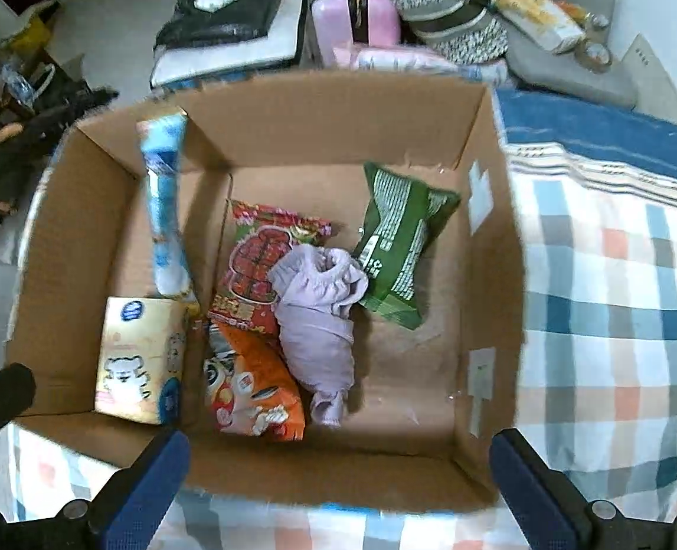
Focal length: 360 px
Which of the checked cloth at (x=635, y=310) or the open cardboard box at (x=493, y=256) is the shorter distance from the camera? Answer in a sentence. -> The closer one is the open cardboard box.
What is the depth value of the lilac cloth at (x=319, y=315)? Tell me briefly. -> Approximately 0.219 meters.
Find the distance between the gold tissue pack at (x=142, y=360) and the camera. Tell me briefly. -> 0.230 meters, roughly.
Say the depth of point (x=132, y=253). Tell me briefly. -> 0.310 meters from the camera.
Has the tall blue pack at (x=163, y=203) got more than 0.12 meters of space between it and the camera? -> yes
which one is more distant the green bag at (x=399, y=233) or the red snack bag at (x=257, y=262)
Answer in a sentence. -> The red snack bag is more distant.
Please tell me the depth of point (x=478, y=141) as seen from the camera. Answer in a sentence. -> The camera is 0.232 meters from point (x=478, y=141).
How far from the camera would you say the orange bag at (x=252, y=392) is? Tell me briefly. -> Somewhere near 0.202 meters.
